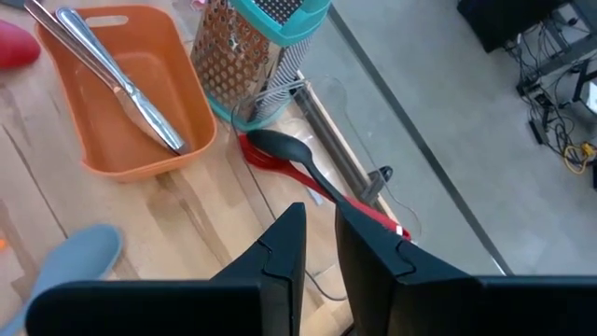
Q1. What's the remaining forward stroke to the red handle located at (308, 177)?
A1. 29cm.

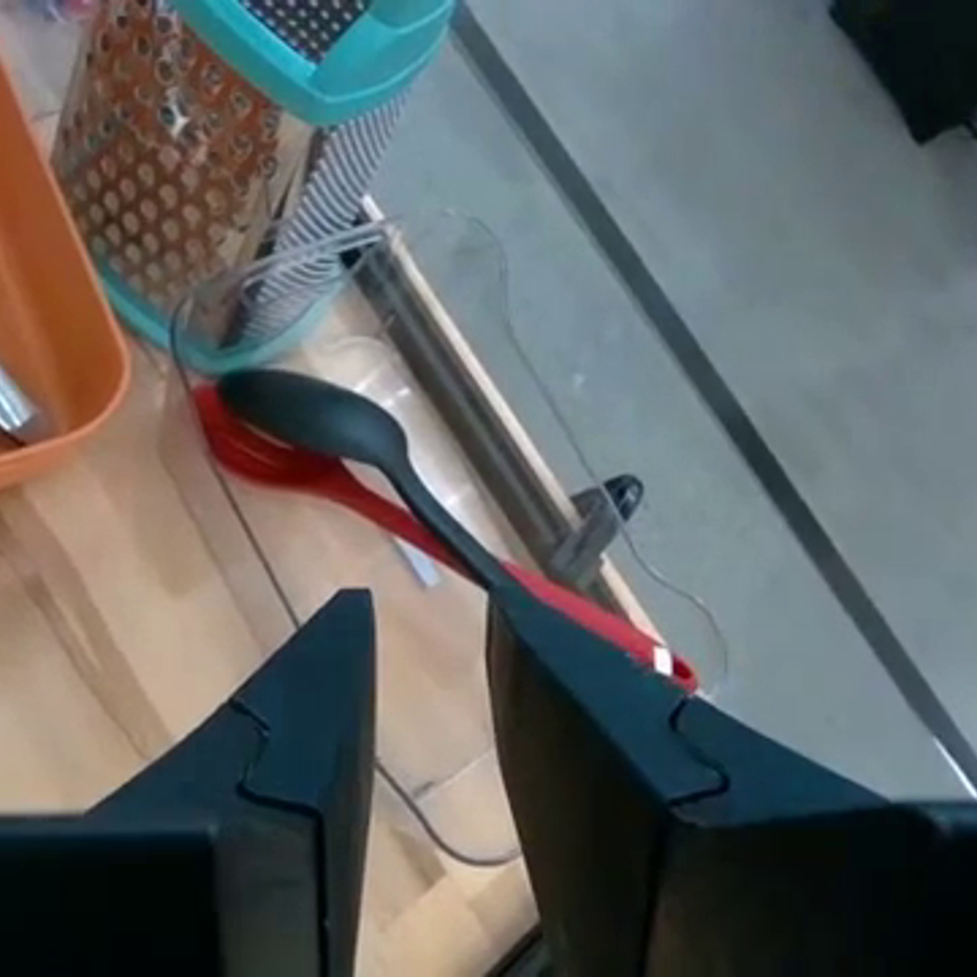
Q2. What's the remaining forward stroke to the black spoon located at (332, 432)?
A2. 29cm.

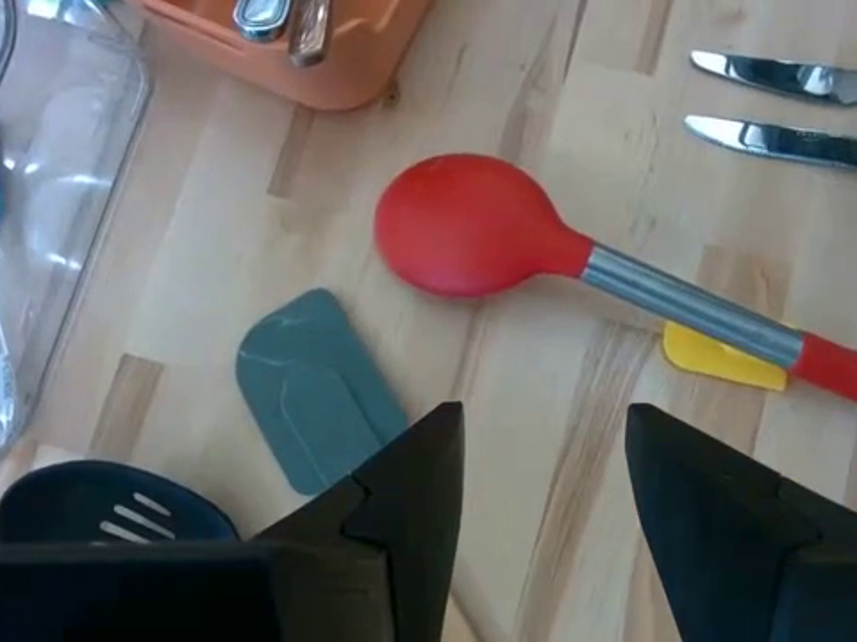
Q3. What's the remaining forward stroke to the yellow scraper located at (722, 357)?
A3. 15cm.

